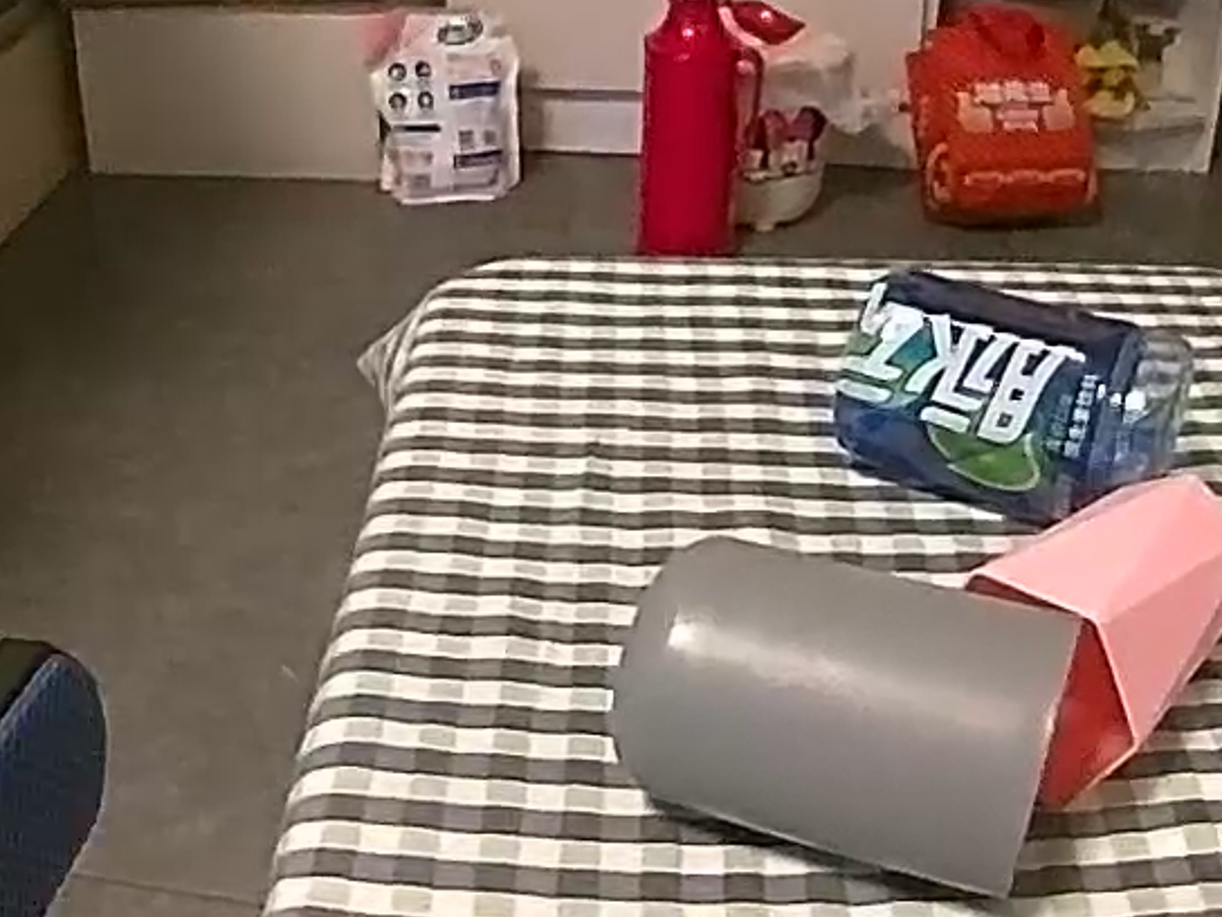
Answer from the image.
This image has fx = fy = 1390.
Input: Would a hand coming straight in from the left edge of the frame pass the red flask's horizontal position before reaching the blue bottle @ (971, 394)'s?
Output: Yes.
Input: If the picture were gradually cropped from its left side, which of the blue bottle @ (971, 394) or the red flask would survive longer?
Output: The blue bottle.
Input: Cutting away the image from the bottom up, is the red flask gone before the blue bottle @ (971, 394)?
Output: No.
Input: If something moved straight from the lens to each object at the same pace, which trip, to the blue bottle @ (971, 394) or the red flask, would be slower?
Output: The red flask.
